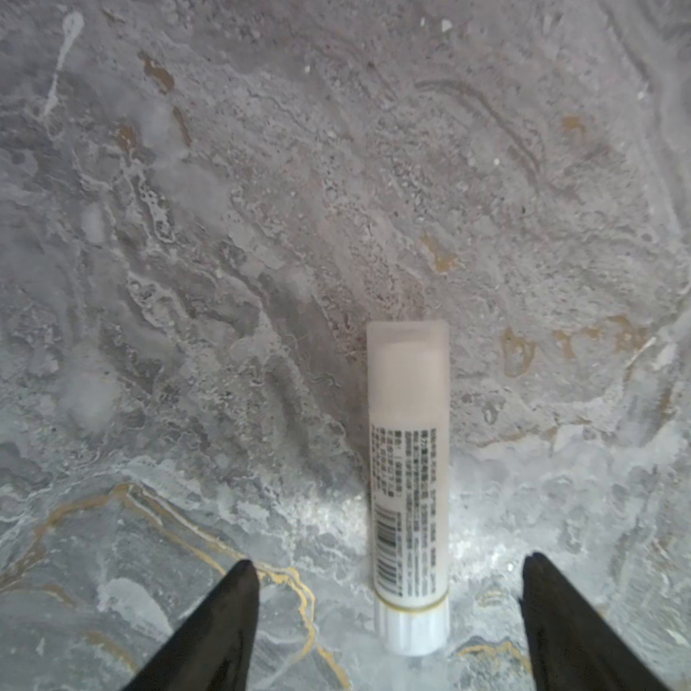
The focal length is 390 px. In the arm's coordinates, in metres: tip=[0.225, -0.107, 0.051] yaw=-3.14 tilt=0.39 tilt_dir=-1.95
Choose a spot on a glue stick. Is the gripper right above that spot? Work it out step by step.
Glue stick: pixel (407, 466)
Spot straight below the gripper: (374, 526)
Offset right in the picture ~ 0.009 m
Offset up in the picture ~ 0.019 m
Picture right, in the arm's axes = (cos(yaw), sin(yaw)) = (cos(-3.14), sin(-3.14)) = (-1.000, -0.002)
Picture up, in the arm's axes = (-sin(yaw), cos(yaw)) = (0.002, -1.000)
Move = offset right * picture right + offset up * picture up = 0.009 * (-1.000, -0.002) + 0.019 * (0.002, -1.000) = (-0.009, -0.019) m
Target = tip + move = (0.225, -0.107) + (-0.009, -0.019) = (0.216, -0.126) m
Distance to move = sqrt((-0.009)**2 + (-0.019)**2) = 0.021 m
Lined up (within 0.02 m)? 0.021 >= 0.02, so no
